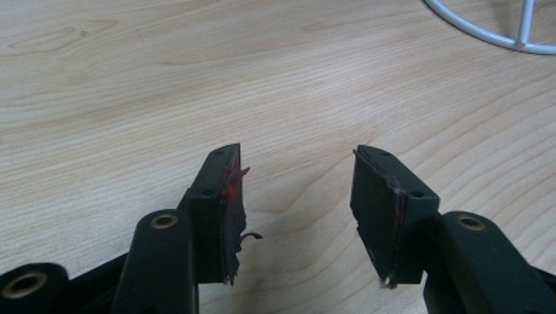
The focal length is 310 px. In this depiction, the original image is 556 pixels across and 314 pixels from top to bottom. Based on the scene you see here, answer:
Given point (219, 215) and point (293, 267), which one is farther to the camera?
point (293, 267)

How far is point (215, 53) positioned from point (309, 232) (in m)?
0.120

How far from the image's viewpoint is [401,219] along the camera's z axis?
0.075 meters

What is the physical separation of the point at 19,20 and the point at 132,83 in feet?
0.316

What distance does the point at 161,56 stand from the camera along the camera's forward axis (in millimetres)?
179

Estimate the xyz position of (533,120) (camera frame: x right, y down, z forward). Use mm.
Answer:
(140, -20, 172)

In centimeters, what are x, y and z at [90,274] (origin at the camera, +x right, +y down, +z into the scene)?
(-4.0, 2.5, 6.3)

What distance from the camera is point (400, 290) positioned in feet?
0.383

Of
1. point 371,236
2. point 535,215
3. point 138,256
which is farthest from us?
point 535,215

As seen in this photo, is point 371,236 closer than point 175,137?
Yes

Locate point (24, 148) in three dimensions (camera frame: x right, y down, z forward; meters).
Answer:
(-0.117, -0.004, 0.139)

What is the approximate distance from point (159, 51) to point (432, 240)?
0.173 metres

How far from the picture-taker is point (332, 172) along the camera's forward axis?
0.471 feet

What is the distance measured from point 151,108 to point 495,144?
0.178 meters

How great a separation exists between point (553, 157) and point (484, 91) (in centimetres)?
4.9

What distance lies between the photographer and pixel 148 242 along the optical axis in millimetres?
63

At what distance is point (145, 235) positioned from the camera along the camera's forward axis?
65mm

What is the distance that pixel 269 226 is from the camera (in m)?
0.127

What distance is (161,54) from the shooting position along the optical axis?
0.180 metres

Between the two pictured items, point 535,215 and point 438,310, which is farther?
point 535,215

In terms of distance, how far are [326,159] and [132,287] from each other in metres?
0.109

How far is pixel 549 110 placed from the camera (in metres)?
0.177

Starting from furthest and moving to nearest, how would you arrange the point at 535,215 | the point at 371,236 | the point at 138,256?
the point at 535,215 → the point at 371,236 → the point at 138,256
